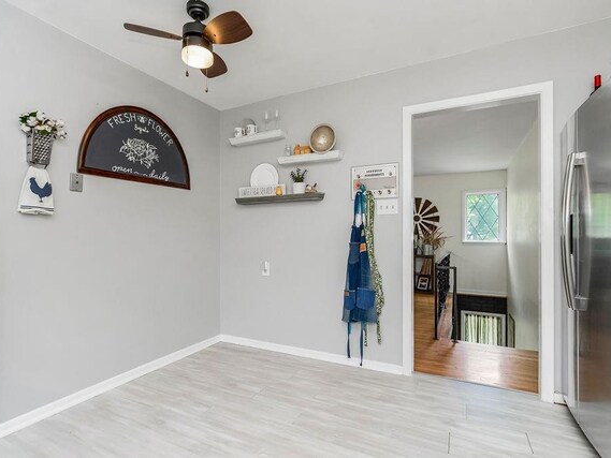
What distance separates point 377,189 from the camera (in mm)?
2917

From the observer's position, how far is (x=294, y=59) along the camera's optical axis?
2.67 meters

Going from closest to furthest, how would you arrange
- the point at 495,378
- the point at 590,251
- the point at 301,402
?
the point at 590,251, the point at 301,402, the point at 495,378

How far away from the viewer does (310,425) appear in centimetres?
206

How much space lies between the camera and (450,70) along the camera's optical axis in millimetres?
2698

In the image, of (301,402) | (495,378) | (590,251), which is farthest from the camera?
(495,378)

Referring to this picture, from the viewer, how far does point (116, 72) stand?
8.48 feet

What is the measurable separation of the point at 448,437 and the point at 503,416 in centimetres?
49

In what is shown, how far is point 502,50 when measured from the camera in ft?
8.32

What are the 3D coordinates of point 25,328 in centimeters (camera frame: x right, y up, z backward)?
(-174, -62, -201)

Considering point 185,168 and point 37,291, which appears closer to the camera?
point 37,291

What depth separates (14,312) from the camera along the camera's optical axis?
6.43ft

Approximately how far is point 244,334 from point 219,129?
2260mm

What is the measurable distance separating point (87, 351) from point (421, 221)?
23.5ft

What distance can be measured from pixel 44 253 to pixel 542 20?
3610 mm

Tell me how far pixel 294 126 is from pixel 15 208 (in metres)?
2.30

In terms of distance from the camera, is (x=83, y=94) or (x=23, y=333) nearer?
(x=23, y=333)

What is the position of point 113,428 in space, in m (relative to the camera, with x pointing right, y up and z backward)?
(-1.17, -1.21, -1.99)

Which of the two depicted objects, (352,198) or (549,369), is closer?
(549,369)

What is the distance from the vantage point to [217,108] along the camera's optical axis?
3.64 meters

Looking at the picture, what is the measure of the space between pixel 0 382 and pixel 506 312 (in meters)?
7.79

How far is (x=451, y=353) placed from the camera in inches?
131

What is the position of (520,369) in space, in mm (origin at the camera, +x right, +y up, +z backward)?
(1822, -1197, -2922)
